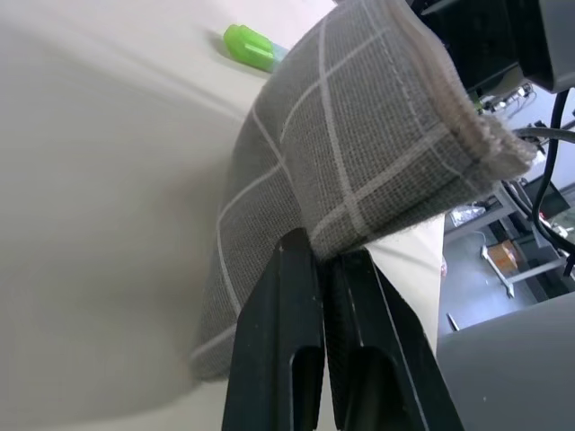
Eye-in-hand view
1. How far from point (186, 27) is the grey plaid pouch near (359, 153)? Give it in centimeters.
It's about 24.8cm.
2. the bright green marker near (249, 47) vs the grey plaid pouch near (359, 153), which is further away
The more distant is the bright green marker.
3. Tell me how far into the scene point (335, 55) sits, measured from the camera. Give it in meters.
Around 0.099m.
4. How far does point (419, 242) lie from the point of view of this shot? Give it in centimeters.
The depth is 34.4cm.
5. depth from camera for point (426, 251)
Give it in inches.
The depth is 13.6in.
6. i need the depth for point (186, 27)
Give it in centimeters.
It's roughly 26.5cm from the lens.
